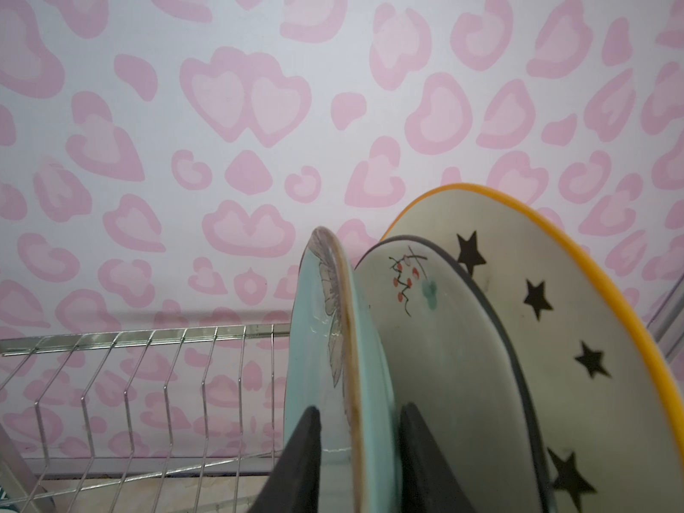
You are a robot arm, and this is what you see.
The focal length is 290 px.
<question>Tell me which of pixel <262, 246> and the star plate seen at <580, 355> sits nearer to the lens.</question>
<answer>the star plate seen at <580, 355></answer>
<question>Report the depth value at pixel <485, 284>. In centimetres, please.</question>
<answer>about 12.1 cm</answer>
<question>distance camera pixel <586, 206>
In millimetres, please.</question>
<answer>about 334 mm</answer>
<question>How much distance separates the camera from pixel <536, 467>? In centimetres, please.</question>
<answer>about 6.8 cm</answer>
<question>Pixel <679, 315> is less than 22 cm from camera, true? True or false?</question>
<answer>false</answer>
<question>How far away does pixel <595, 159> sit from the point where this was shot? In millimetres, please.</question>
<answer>about 313 mm</answer>
